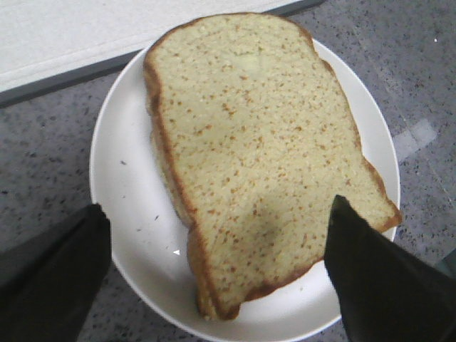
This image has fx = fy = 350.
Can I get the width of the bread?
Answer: About 11.0cm
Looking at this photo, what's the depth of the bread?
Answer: About 17.5cm
